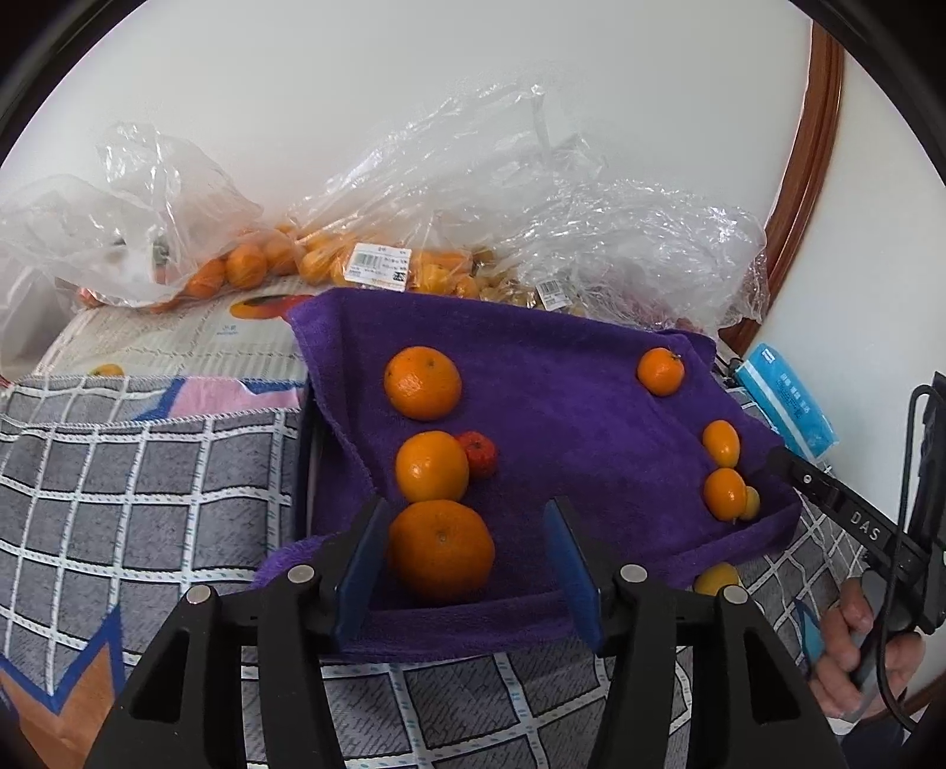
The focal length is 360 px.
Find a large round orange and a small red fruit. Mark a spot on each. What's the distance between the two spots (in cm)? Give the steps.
Large round orange: pixel (421, 380), depth ~ 18.2 cm
Small red fruit: pixel (480, 449), depth ~ 17.1 cm
Difference in the image plane ~ 4.5 cm
Depth difference = 18.2 - 17.1 = 1.1 cm
Distance = sqrt(difference in the image plane**2 + depth difference**2) = sqrt(4.5**2 + 1.1**2) = 4.6 cm
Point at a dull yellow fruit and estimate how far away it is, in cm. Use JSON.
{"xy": [721, 575], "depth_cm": 14.5}
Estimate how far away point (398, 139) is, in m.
0.24
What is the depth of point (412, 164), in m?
0.26
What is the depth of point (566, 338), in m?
0.28
